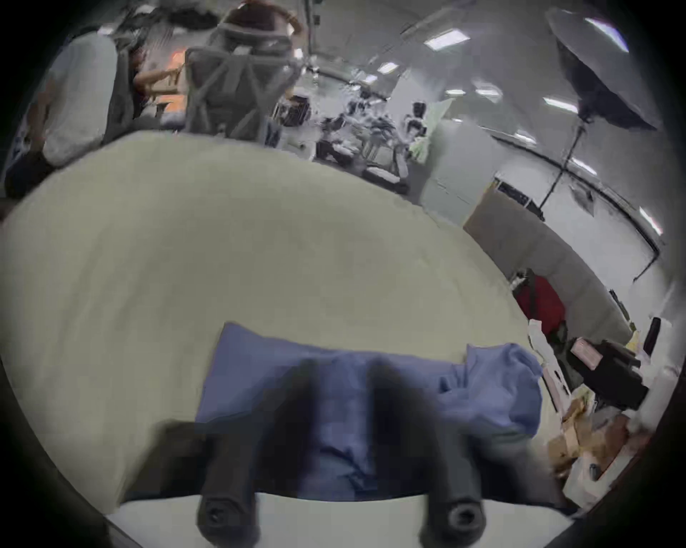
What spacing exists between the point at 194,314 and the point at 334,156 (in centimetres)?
356.4

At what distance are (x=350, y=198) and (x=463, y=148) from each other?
9.642 ft

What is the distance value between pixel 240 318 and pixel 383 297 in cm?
20.6

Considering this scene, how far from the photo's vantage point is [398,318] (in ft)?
0.935

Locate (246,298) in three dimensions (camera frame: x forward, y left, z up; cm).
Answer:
(20.7, 10.7, -2.6)

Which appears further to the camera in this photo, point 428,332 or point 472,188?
point 472,188

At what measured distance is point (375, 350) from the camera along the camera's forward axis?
22.6cm

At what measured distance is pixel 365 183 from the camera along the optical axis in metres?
0.872

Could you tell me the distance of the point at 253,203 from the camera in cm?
36.2

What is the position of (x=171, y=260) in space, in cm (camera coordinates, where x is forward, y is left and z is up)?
(19.0, 21.0, 1.7)

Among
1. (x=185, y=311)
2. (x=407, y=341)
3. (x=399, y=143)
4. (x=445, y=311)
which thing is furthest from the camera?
(x=399, y=143)

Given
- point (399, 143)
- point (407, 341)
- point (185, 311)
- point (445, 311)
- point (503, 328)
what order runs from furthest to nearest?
point (399, 143) → point (503, 328) → point (445, 311) → point (407, 341) → point (185, 311)

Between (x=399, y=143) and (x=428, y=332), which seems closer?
(x=428, y=332)

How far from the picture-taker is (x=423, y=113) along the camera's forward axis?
6.904ft

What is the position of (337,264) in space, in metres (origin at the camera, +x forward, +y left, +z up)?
(0.321, 0.010, 0.016)

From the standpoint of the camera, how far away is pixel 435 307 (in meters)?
0.350

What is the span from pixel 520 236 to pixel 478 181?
259.7 cm

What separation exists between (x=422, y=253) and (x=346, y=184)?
39.8 centimetres

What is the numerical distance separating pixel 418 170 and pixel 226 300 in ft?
12.053

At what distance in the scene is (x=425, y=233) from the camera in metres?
0.661

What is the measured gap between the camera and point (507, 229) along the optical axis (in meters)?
0.829

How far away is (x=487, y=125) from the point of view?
190.63 inches

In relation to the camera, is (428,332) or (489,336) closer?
(428,332)
